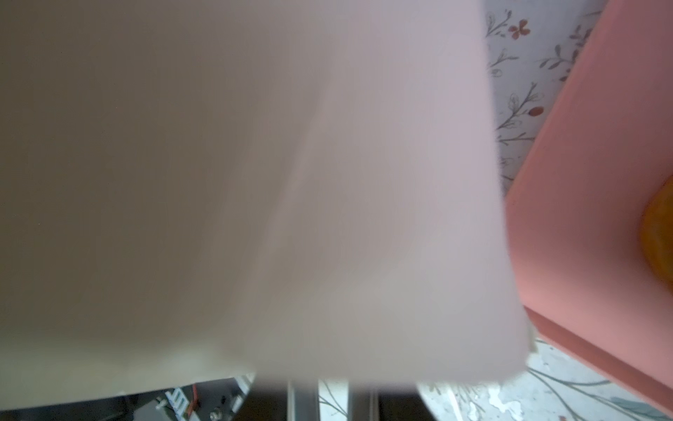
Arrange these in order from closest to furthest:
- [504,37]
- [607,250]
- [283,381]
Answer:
1. [283,381]
2. [607,250]
3. [504,37]

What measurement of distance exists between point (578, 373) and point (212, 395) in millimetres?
345

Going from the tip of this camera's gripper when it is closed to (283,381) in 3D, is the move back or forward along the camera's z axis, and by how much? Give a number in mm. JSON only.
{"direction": "back", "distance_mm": 29}

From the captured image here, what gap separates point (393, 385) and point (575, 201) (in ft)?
0.522

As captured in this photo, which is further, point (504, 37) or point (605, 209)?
point (504, 37)

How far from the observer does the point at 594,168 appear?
0.139 m

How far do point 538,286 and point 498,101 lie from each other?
0.118 meters

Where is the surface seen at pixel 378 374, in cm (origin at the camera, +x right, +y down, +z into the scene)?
(1.3, 4.7, 7.0)

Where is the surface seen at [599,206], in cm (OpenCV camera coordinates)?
(15.5, 0.1, 13.8)

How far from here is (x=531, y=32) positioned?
0.520ft

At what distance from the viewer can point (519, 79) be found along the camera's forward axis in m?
0.161

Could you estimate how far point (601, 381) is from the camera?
137 millimetres

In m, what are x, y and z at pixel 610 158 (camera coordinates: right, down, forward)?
(0.160, -0.025, 0.136)

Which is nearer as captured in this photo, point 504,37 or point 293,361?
point 293,361

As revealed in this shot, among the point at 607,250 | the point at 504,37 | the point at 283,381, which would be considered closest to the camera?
the point at 283,381

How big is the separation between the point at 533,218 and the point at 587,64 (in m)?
0.091

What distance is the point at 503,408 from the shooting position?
158 millimetres

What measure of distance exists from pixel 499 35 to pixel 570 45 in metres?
0.041

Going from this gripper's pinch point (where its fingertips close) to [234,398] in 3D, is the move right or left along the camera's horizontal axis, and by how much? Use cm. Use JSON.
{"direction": "left", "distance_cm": 11.2}

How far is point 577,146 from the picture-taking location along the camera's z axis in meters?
0.143

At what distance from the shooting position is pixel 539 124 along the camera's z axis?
155 millimetres

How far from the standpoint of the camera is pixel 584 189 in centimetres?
14.1

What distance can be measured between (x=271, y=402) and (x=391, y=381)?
0.106ft

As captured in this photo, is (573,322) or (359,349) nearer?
(359,349)

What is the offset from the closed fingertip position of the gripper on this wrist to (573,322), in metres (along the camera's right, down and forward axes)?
(0.145, 0.016, 0.047)

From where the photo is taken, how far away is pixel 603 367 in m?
0.132

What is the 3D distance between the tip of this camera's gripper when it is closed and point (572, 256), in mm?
155
